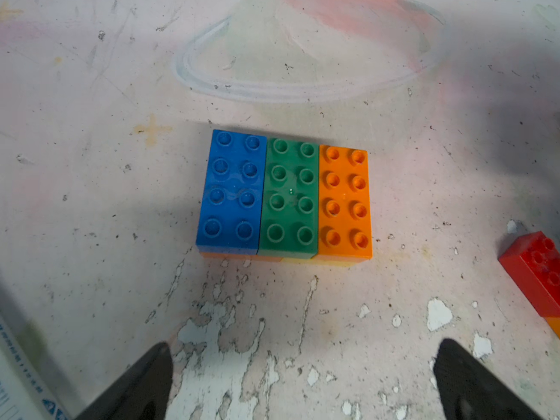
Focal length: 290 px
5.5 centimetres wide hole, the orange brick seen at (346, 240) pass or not Yes.
